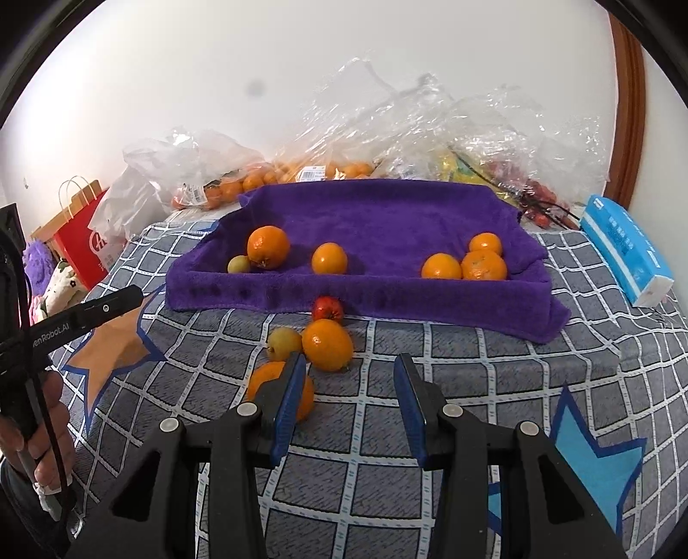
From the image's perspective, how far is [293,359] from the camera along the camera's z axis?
108 mm

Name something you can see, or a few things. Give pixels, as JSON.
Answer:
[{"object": "white wall", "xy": [215, 65]}, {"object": "blue tissue pack", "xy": [626, 254]}]

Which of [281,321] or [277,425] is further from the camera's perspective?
[281,321]

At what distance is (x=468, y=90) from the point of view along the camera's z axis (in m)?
0.325

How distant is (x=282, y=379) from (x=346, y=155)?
0.392m

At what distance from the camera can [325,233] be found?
0.987 feet

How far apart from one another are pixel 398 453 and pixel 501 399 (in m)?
0.074

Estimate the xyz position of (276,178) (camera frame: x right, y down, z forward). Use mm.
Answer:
(-131, -206, 434)

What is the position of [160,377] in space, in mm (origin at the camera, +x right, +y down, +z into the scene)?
(-155, 69, 168)

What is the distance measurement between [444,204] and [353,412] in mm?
283

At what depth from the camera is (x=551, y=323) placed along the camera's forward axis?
173 mm

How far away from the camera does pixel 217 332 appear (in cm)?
20.6

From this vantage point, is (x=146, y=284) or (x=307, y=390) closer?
(x=307, y=390)

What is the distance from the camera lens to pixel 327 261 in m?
0.224

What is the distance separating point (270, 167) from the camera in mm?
447

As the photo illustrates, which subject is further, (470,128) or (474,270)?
(470,128)

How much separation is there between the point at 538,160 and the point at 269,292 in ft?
1.319

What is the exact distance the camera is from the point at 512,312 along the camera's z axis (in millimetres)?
176
